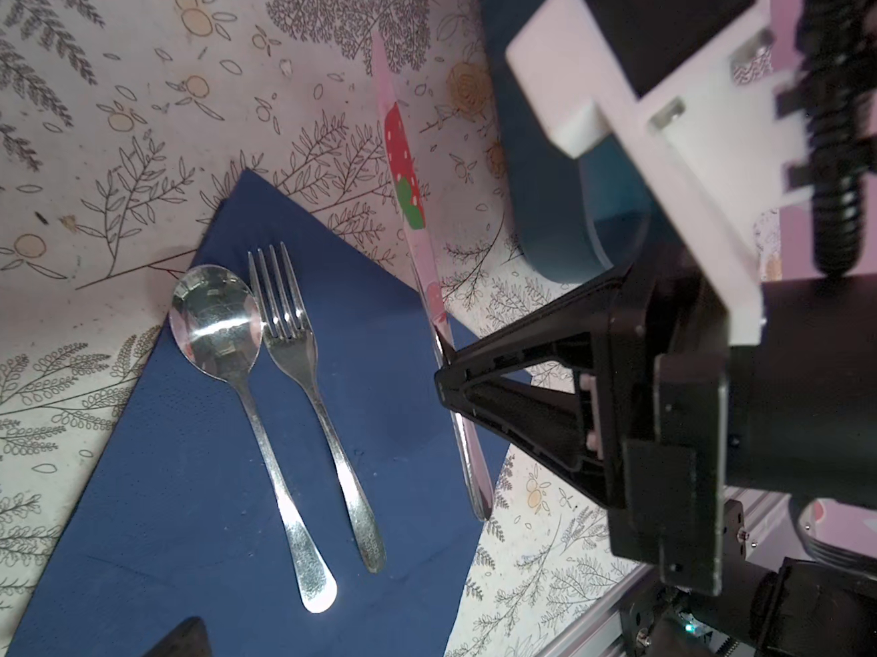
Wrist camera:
Input: Hooking the fork seen at (296, 340) and towing it rightward across the picture would take it which way, toward the centre or away from the centre?
Output: toward the centre
Input: Which image half, left or right, should the arm drop a lid in so it shares a side with the fork seen at (296, 340)?
Output: left
